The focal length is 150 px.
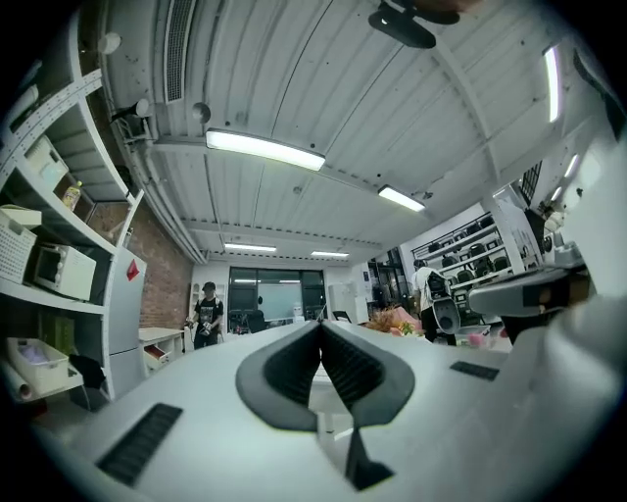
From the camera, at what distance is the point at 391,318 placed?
0.858 meters

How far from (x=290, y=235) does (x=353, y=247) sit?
2009 mm

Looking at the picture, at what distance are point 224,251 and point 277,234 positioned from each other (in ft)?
6.779

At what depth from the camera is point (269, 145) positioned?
3.904 ft

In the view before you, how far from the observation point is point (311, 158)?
54.92 inches

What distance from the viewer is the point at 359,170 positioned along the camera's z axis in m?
2.018

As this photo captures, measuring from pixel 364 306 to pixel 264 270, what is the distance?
3.980 m

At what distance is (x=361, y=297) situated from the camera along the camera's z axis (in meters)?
5.475

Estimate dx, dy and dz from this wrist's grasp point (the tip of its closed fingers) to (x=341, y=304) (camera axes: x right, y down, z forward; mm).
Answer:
(858, 1884, 4932)

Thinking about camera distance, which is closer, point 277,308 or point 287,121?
point 287,121

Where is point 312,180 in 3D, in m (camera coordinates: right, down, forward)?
(-0.077, -1.068, 2.158)

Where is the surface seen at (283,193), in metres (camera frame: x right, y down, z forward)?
(-0.557, -0.941, 2.346)

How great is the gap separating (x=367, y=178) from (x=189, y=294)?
521.5cm

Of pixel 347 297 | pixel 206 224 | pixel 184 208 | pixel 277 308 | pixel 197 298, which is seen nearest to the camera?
pixel 184 208

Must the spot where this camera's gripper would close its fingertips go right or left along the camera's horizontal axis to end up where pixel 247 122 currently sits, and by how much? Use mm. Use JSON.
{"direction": "left", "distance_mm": 758}

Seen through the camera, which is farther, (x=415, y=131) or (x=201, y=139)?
(x=415, y=131)

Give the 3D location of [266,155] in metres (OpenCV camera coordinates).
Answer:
(-0.498, -0.943, 1.286)

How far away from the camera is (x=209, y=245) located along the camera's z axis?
3668mm

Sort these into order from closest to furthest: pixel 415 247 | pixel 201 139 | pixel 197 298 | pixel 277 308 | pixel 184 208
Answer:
pixel 201 139
pixel 184 208
pixel 197 298
pixel 277 308
pixel 415 247

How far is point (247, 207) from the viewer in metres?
2.526

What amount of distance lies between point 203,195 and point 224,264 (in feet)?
8.854

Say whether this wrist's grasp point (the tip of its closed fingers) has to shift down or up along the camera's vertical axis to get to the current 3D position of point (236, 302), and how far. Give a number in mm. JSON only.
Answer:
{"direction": "down", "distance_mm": 1590}

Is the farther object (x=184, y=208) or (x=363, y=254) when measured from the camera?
(x=363, y=254)

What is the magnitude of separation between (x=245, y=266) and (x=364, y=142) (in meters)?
4.675

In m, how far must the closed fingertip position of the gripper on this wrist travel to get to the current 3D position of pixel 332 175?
2.066

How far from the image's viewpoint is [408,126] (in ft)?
4.414

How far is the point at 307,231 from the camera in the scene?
11.786 ft
